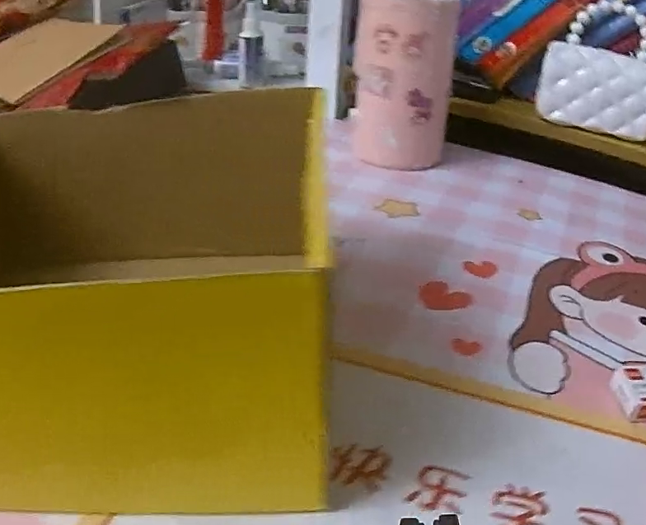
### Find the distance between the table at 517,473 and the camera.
10.3 inches

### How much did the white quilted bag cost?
I can't tell its price from the photo.

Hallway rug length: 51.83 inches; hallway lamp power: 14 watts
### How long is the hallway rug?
51.83 inches

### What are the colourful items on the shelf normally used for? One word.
Reading

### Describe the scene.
An open yellow cardboard box sits on a desk covered with a pink and white mat showing hearts, stars and a cartoon girl. Behind it are a pink cylindrical container with stickers, a row of books and a white quilted bag with a beaded handle. Other items, including a small bottle, are cluttered at the back left.

